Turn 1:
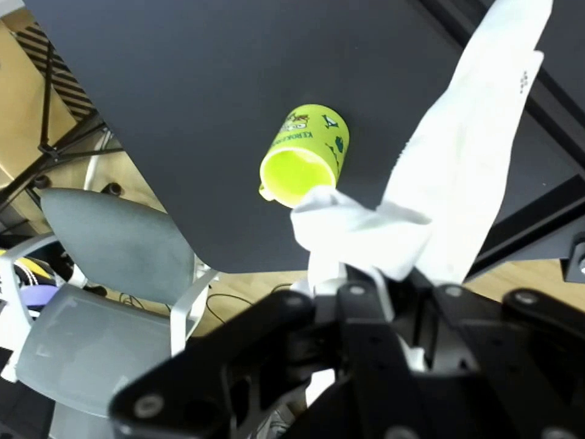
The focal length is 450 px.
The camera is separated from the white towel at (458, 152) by 6.7 inches.
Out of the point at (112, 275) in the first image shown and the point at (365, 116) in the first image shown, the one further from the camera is the point at (112, 275) in the first image shown.
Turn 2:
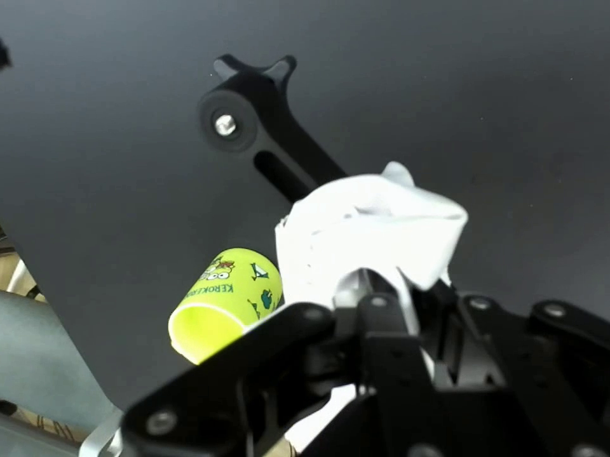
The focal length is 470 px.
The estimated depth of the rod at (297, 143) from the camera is 6.8 inches.
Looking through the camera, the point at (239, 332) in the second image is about 18.8 inches away.
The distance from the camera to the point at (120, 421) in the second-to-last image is 3.1 inches.
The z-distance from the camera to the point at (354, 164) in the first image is 23.3 inches.
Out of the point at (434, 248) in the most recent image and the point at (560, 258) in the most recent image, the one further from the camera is the point at (560, 258) in the most recent image.
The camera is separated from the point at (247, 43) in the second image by 15.4 inches.
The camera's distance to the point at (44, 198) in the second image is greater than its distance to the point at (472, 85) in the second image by 7.1 inches.
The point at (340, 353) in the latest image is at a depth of 4.8 inches.
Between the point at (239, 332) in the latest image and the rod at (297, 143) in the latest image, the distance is 13.4 inches.
